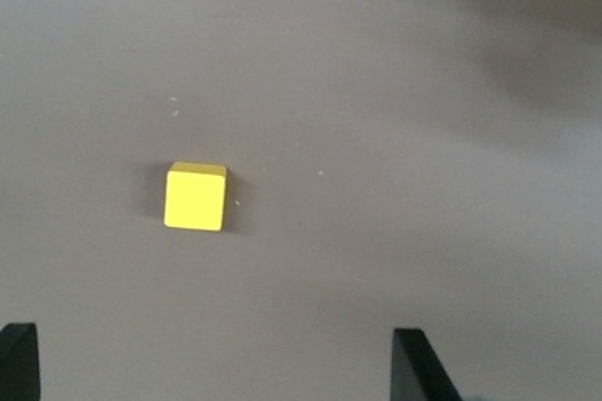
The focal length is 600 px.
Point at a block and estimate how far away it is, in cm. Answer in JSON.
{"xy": [196, 184], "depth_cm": 51.9}
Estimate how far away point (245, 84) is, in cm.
55.9
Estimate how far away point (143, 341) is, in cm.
58.9
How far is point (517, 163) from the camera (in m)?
0.567
